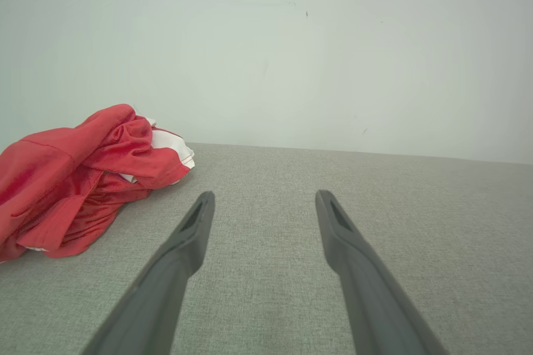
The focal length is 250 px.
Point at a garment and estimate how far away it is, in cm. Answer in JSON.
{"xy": [41, 202], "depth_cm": 21.7}
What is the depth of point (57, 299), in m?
0.205
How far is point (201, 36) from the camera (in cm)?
56.4
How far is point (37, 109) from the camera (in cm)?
66.1
